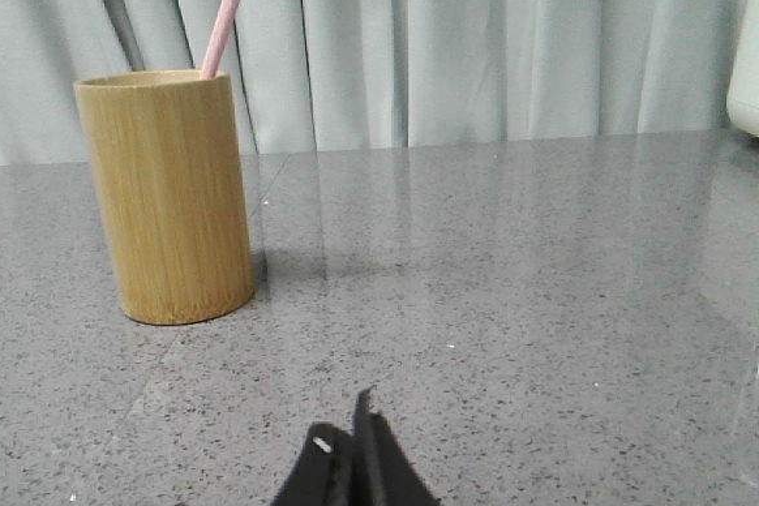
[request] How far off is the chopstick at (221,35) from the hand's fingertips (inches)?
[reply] roughly 10.7 in
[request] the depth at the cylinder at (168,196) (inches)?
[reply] roughly 13.1 in
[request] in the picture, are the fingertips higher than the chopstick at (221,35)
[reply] no
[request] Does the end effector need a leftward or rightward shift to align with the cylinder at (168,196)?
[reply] left
